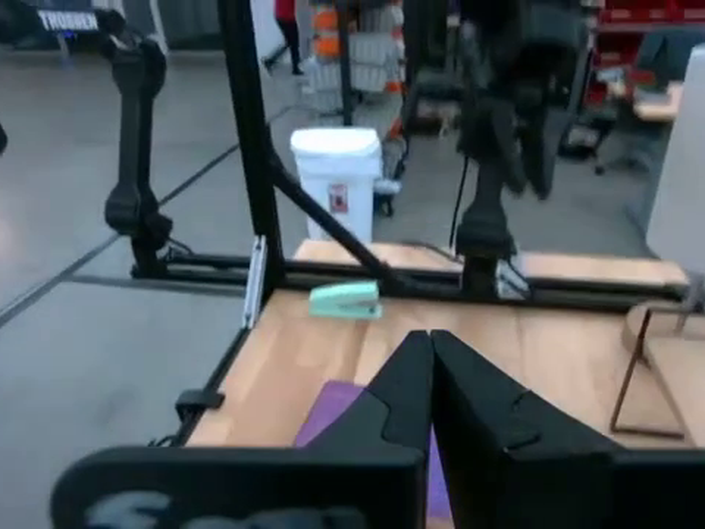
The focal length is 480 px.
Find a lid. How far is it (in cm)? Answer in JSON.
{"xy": [315, 141], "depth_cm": 230.6}
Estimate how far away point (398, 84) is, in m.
3.037
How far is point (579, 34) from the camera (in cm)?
36.7
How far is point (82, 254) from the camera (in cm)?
254.7
